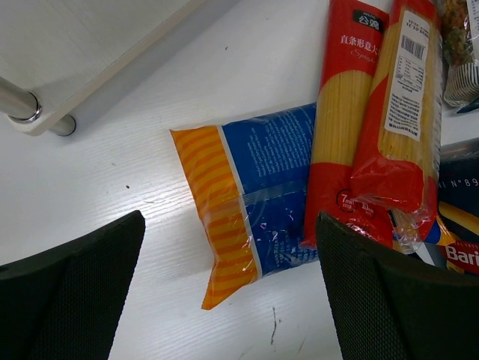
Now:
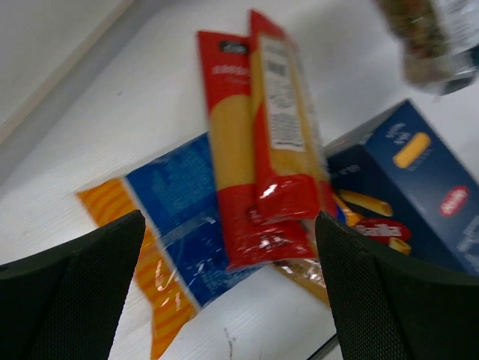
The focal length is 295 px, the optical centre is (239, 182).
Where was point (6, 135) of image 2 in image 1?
[129, 59]
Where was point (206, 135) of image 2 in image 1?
[314, 105]
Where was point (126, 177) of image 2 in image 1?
[222, 127]
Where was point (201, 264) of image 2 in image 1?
[276, 232]
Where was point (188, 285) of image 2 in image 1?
[258, 249]
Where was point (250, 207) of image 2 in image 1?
[342, 189]
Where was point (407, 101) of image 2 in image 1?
out of view
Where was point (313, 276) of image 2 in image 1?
hidden
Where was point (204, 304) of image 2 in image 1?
[266, 273]
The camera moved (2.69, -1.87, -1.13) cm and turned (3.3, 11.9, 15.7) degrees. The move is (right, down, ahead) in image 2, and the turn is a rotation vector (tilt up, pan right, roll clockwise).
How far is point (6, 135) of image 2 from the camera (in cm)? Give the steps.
In image 1: (129, 59)
Lens distortion: small
Without the rotation = (129, 59) rotated by (-3.3, -11.9, -15.7) degrees = (25, 111)
Disparity in y = 111 − 135 = -24 px
Pixels from centre = 111 − 182 = -71 px
Depth = (focal length × move down − pixels from centre × move ahead) / disparity = (295 × (-1.87) − (-71) × (-1.13)) / (-24) = (-551.65 − 80.23) / (-24) = -631.88 / (-24) = 26.3 cm
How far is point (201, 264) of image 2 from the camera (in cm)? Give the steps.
In image 1: (276, 232)
Lens distortion: small
Without the rotation = (276, 232) rotated by (-3.3, -11.9, -15.7) degrees = (230, 245)
Disparity in x = 230 − 201 = 29 px
Pixels from centre = 230 − 239 = -9 px
Depth = (focal length × move right − pixels from centre × move ahead) / disparity = (295 × 2.69 − (-9) × (-1.13)) / 29 = (793.55 − 10.17) / 29 = 783.38 / 29 = 27.0 cm
